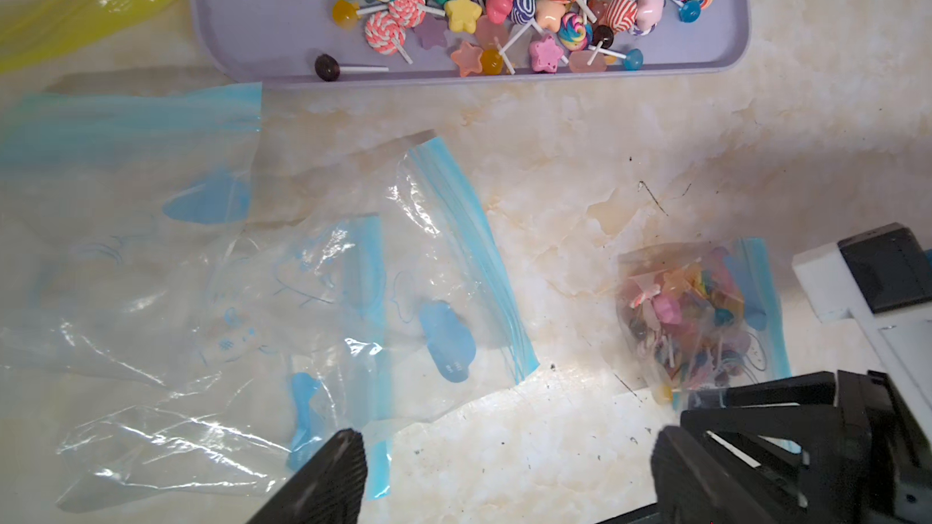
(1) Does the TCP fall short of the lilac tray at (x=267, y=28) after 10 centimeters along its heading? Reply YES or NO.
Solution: YES
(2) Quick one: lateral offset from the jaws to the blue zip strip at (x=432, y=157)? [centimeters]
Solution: Left by 4 centimeters
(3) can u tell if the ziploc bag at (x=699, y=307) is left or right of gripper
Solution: Right
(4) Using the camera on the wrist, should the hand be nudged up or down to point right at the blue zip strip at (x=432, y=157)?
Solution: Up
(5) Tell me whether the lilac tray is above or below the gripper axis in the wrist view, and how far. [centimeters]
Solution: Up by 9 centimeters
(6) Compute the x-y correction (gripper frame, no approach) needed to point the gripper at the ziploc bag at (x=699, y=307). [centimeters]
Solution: Right by 16 centimeters; down by 9 centimeters
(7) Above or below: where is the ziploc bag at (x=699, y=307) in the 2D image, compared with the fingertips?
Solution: Above
